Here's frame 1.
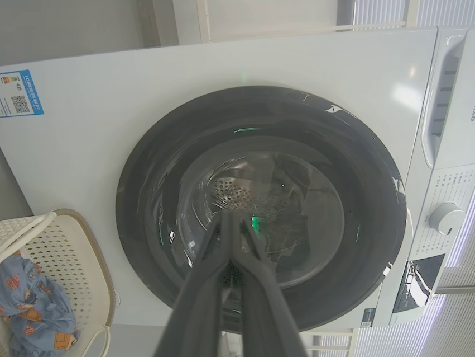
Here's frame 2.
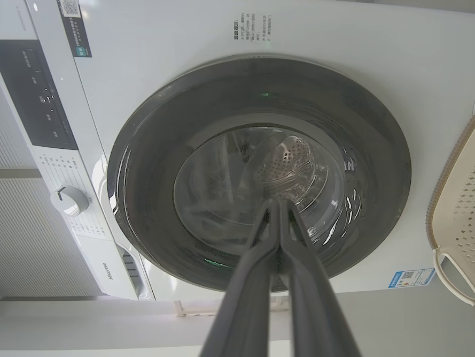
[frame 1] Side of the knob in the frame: right.
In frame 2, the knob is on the left.
